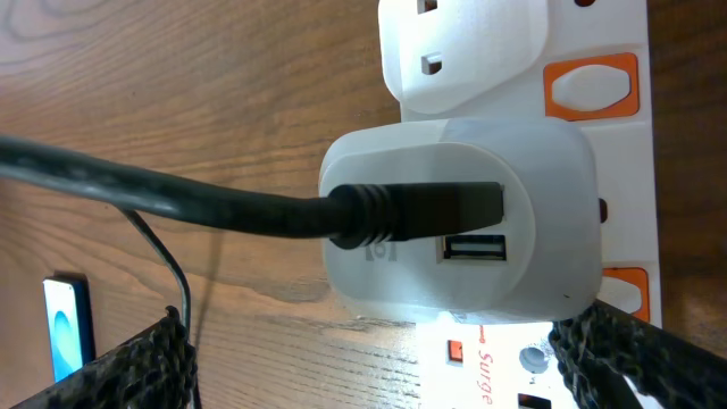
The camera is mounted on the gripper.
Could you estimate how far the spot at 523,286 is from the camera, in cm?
7 centimetres
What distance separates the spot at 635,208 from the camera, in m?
0.09 metres
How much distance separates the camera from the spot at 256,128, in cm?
19 centimetres
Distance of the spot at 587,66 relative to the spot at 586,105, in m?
0.01 metres
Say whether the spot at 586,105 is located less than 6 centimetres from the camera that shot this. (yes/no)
no
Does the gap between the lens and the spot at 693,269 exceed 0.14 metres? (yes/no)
no
